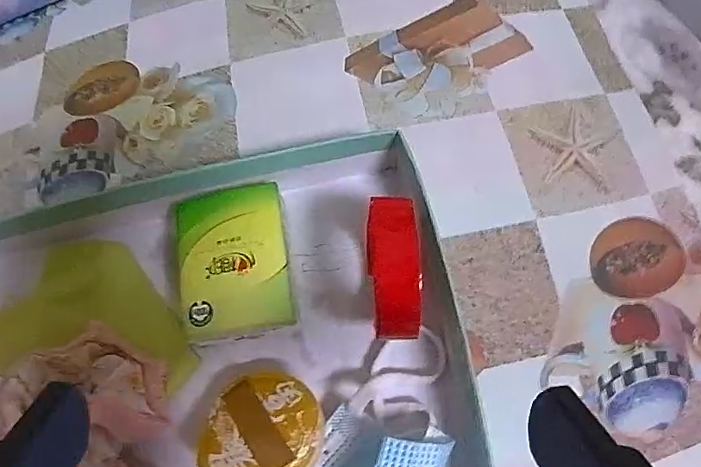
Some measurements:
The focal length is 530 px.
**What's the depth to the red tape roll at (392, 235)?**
18.1 cm

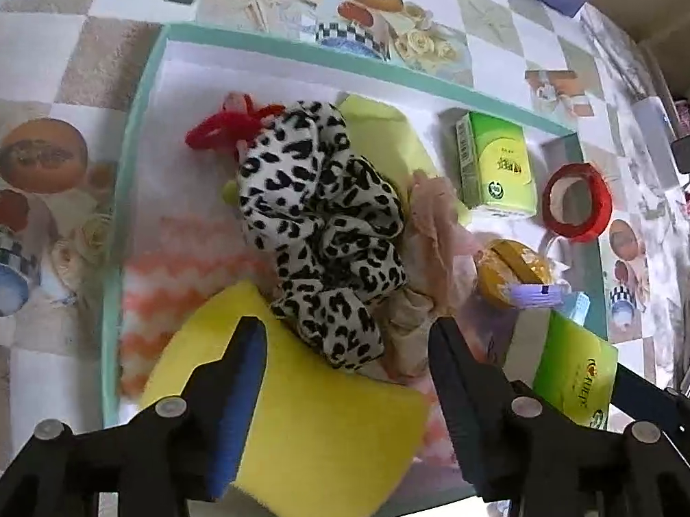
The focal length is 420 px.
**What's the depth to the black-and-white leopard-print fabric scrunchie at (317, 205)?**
14.8 cm

